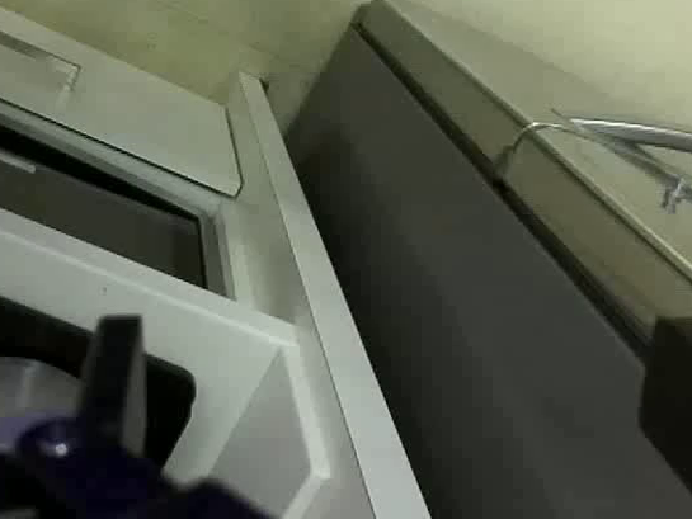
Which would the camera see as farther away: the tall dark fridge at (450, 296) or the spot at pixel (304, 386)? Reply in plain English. I think the tall dark fridge at (450, 296).
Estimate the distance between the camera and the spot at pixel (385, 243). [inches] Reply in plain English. Roughly 42.4 inches from the viewpoint.
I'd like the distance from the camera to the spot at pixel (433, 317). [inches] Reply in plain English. 35.0 inches.
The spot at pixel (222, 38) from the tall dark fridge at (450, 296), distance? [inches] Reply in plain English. That's roughly 31.6 inches.
